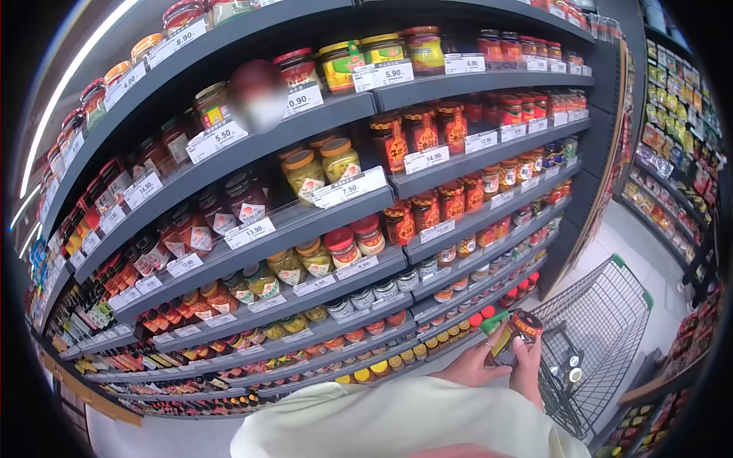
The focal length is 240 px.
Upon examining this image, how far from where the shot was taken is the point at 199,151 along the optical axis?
26.7cm

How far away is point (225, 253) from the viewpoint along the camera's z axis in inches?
15.13

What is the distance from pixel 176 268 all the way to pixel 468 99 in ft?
2.635

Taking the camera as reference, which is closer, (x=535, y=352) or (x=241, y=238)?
(x=535, y=352)

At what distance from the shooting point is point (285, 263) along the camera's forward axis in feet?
1.642

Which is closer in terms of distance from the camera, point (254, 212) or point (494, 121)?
point (254, 212)

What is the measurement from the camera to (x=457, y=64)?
33.0 cm

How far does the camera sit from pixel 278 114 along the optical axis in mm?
286

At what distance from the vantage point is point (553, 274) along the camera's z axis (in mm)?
1106

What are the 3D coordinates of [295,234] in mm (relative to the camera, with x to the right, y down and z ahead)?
(-165, 24, 477)

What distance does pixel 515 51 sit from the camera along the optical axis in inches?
14.41

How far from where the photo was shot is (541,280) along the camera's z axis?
3.868ft

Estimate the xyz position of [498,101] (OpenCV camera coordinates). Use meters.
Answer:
(0.318, -0.310, 0.480)

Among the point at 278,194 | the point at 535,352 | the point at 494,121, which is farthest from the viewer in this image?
the point at 494,121

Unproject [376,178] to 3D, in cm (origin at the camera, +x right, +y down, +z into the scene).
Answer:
(0.4, -7.9, 41.9)

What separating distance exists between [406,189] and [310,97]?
0.806 feet

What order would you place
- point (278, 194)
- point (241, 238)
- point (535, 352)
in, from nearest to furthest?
point (535, 352)
point (241, 238)
point (278, 194)

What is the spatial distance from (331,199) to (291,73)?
0.226 metres

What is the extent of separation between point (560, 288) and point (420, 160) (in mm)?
1709

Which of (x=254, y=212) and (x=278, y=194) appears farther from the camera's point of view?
(x=278, y=194)

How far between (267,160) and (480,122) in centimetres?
55.6

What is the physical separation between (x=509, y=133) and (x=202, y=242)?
0.718 m

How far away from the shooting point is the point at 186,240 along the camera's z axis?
354mm
